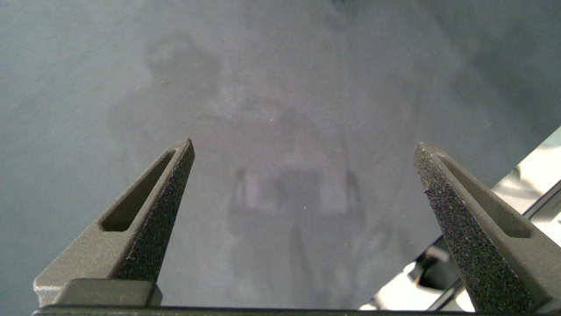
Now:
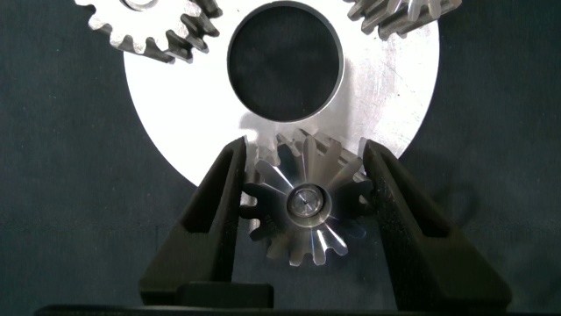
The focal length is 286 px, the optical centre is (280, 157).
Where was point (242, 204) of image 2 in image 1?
on the gripper
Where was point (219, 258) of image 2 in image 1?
on the gripper
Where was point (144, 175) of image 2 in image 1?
out of view
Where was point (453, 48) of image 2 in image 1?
out of view
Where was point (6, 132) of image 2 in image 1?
out of view
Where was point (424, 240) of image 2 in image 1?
on the gripper
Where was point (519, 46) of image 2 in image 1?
out of view
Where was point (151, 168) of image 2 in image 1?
out of view
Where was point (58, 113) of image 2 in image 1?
out of view
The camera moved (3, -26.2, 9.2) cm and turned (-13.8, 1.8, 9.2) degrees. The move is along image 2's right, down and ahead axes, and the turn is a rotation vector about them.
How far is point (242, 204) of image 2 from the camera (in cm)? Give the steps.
In image 1: it moves with the camera, so can't triangulate
Estimated depth ≈ 11.0 cm
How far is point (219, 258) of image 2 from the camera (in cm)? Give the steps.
In image 1: it moves with the camera, so can't triangulate
Estimated depth ≈ 7.2 cm
